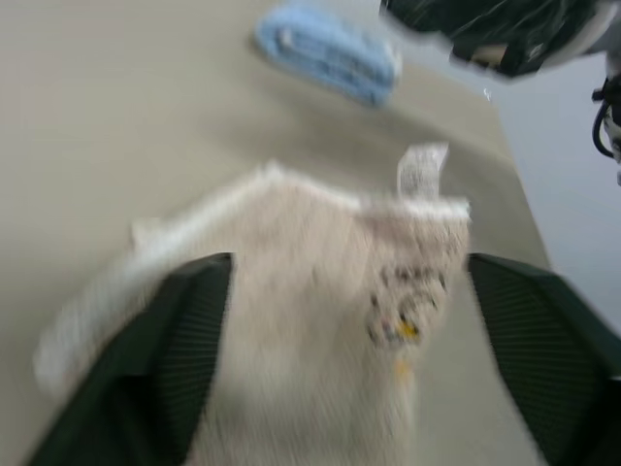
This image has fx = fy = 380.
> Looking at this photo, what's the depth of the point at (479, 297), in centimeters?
10.0
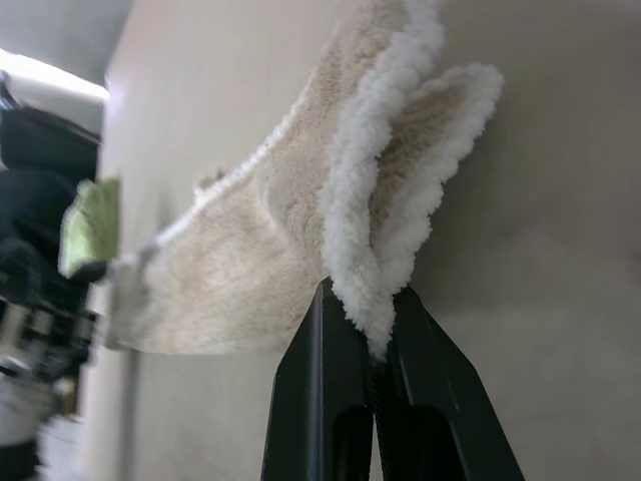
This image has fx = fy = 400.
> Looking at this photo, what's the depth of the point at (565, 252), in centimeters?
9.8
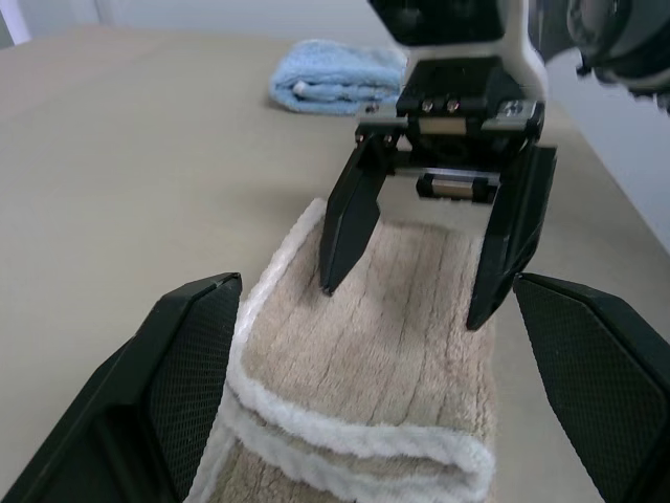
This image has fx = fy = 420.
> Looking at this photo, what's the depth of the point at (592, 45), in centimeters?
21.3
